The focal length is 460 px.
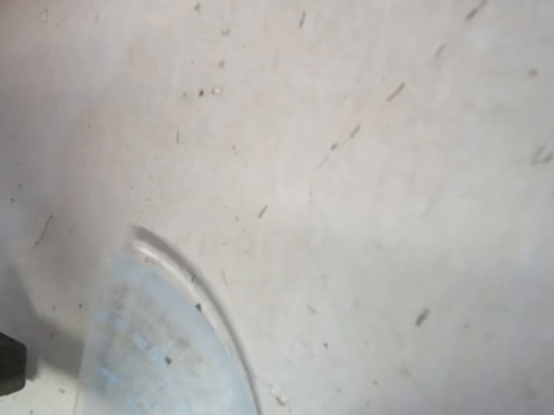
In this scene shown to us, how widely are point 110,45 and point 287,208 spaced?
0.245 ft

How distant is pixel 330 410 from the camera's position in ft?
0.293

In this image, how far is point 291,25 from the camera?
10.3cm

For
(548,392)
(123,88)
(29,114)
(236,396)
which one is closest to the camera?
(548,392)

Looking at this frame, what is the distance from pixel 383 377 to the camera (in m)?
0.085

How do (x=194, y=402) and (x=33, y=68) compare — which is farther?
(x=33, y=68)

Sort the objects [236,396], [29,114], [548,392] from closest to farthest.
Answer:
[548,392]
[236,396]
[29,114]

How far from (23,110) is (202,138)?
83 mm

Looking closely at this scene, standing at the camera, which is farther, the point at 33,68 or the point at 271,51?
the point at 33,68

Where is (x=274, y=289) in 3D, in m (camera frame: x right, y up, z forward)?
(-0.001, -0.016, 0.098)

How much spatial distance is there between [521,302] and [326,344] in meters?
0.034

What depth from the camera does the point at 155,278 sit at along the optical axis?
11.7 centimetres

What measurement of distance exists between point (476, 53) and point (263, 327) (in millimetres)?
61

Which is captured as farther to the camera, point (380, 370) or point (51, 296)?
point (51, 296)

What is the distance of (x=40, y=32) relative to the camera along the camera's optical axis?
0.503 feet

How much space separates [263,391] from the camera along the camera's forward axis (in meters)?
0.097

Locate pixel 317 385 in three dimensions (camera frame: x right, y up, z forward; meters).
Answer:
(0.008, -0.034, 0.091)

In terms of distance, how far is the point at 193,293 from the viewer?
109 millimetres

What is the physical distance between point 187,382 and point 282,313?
0.104 ft

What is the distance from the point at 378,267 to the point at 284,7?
0.055m

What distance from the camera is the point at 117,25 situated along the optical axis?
0.435 feet

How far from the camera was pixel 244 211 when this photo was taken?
0.104 m

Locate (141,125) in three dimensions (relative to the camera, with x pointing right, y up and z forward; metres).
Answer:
(-0.037, 0.020, 0.124)
